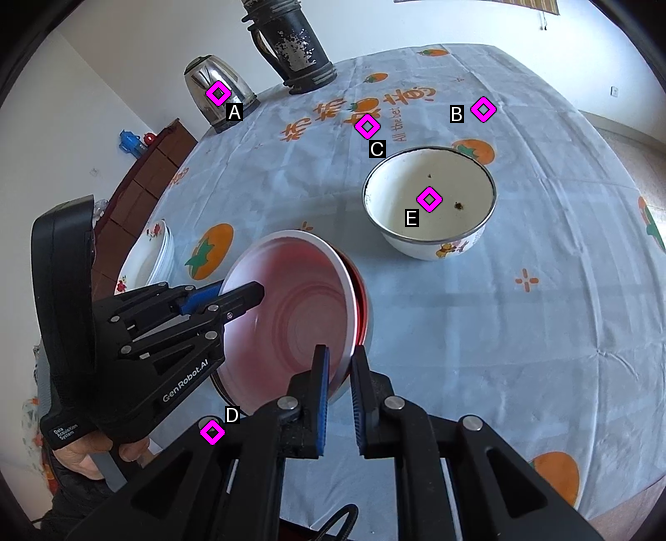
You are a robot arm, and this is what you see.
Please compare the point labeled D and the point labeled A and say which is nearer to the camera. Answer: the point labeled D
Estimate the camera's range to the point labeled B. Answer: about 25.7 cm
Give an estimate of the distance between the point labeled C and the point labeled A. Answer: about 49.7 cm
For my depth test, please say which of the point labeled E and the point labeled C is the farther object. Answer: the point labeled C
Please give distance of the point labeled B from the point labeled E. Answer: about 21.5 cm
